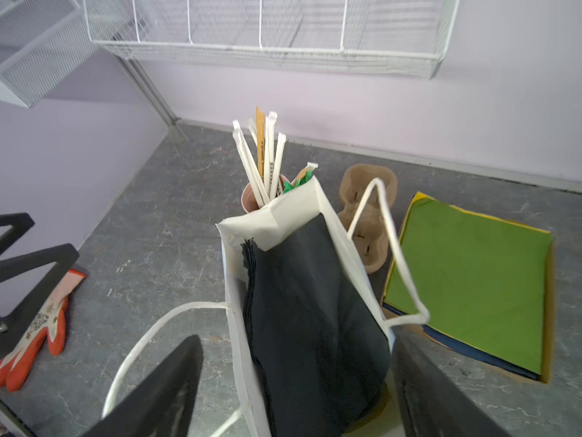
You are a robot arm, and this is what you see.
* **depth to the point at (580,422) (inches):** 12.5
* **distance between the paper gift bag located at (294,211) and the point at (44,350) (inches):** 24.7
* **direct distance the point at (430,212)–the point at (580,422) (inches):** 12.1
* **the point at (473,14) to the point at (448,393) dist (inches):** 18.5
